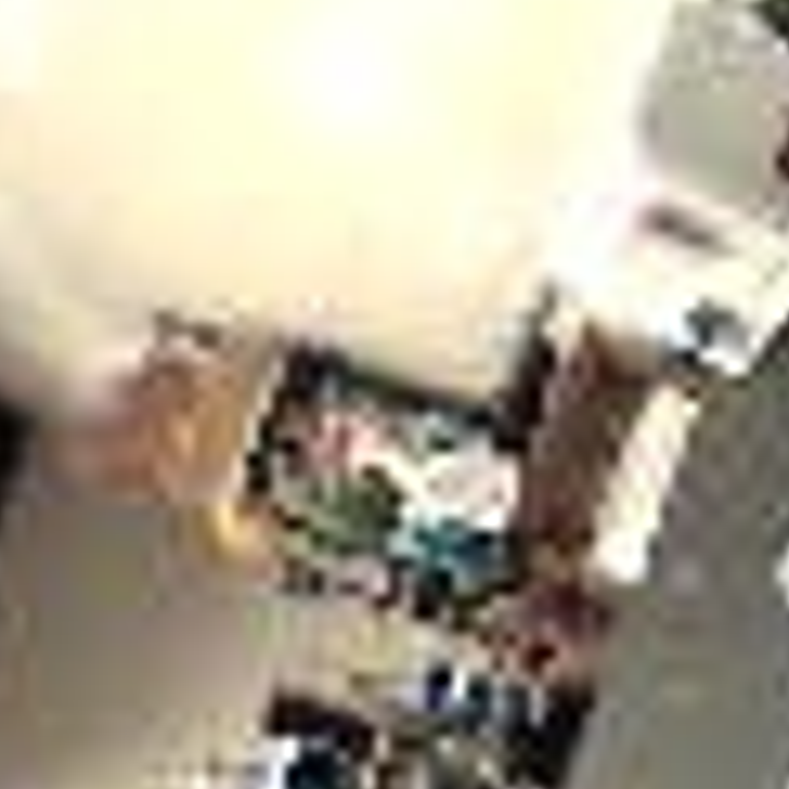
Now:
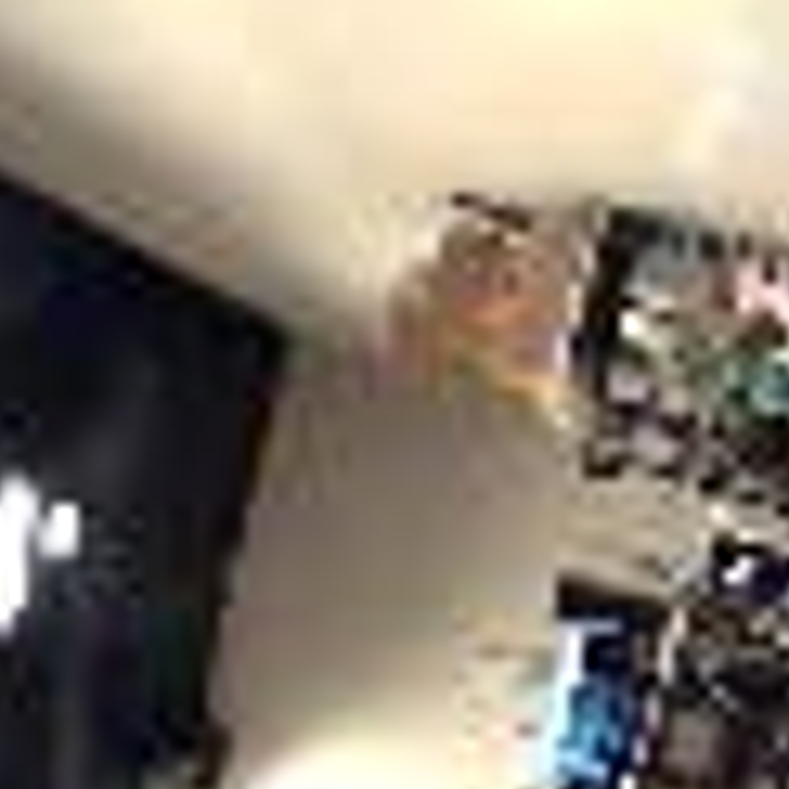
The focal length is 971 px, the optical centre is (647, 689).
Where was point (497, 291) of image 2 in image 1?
[181, 409]
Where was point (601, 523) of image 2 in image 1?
[307, 641]
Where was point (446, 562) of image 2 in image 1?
[138, 673]
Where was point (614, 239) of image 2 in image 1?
[292, 370]
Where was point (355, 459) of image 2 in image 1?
[80, 554]
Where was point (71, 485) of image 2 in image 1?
out of view
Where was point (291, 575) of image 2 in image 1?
out of view
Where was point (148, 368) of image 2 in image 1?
out of view
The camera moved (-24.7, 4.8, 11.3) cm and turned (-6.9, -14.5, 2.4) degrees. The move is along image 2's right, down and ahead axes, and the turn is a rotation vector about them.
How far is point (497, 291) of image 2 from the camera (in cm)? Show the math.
In image 1: (181, 409)
Lens distortion: too large to triangulate
Depth ≈ 236.4 cm
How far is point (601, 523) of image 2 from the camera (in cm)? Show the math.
In image 1: (307, 641)
Lens distortion: too large to triangulate
Depth ≈ 596.3 cm
